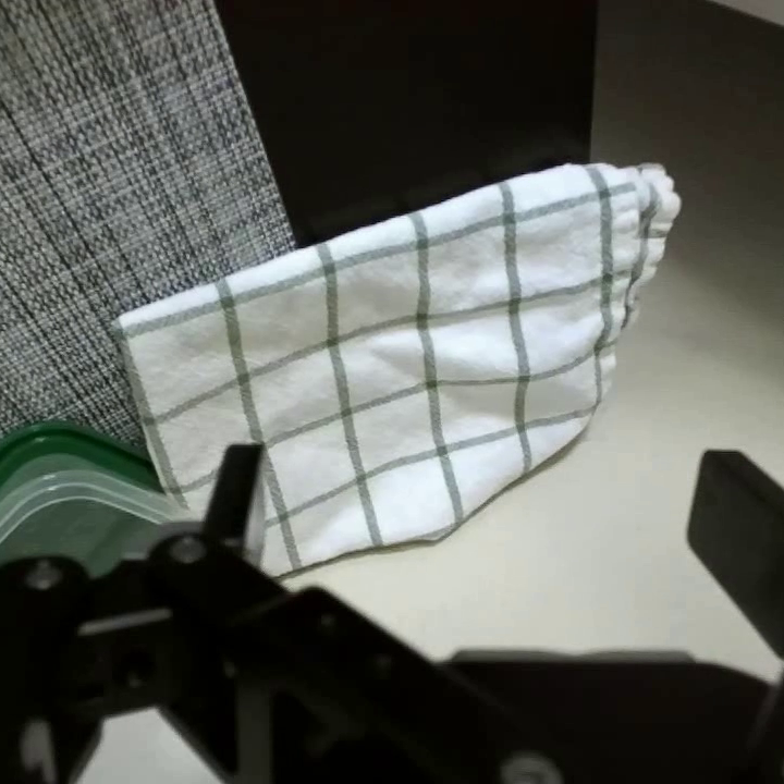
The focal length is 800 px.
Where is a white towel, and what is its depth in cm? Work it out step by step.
Pixel: (401, 355)
Endpoints: (155, 465), (635, 303)
Apparent size = √((635 - 155)² + (465 - 303)²) = 507 px
Actual size ≈ 21.6 cm
Distance from the camera = focal length × actual size / apparent size = 800 × 21.6 / 507 = 34.1 cm
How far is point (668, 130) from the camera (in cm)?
49.7
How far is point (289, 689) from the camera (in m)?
0.087
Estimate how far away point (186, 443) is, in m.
0.307
